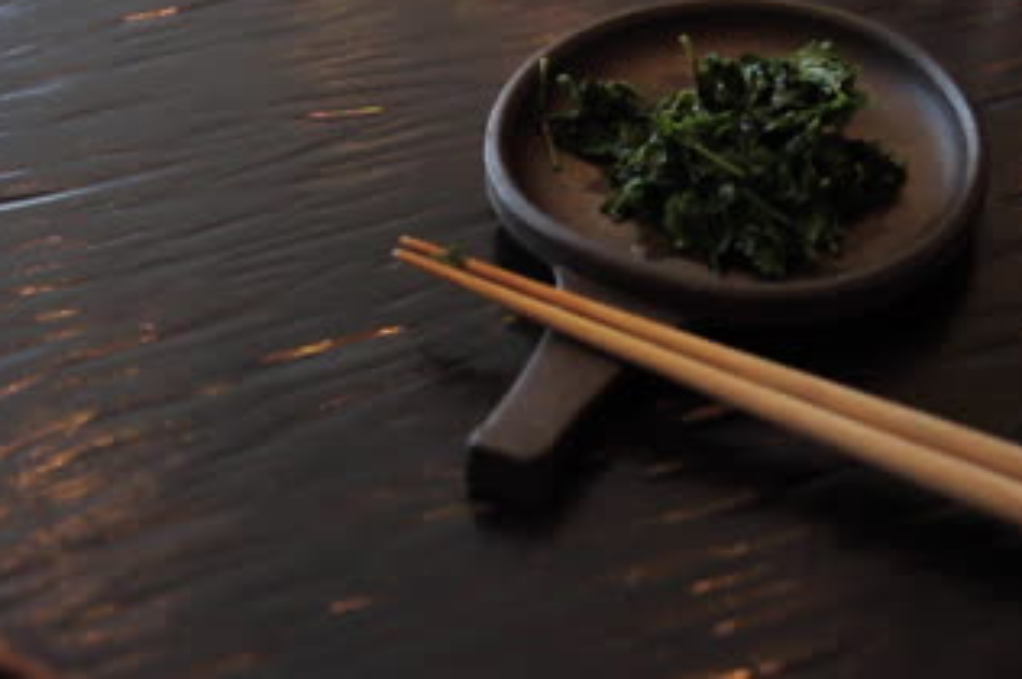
depth of the plate handle = 37.4 cm.
sensor-to-black ceramic plate at pixel 684,282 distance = 38.9 cm.
straight-line distance the black ceramic plate at pixel 684,282 to the plate handle at pixel 541,415 = 4.0 cm.
farther target (the spot at pixel 564,554, the spot at pixel 130,185) = The spot at pixel 130,185.
estimated depth of the spot at pixel 674,237 = 40.6 cm.
depth at the spot at pixel 124,33 = 48.1 cm.
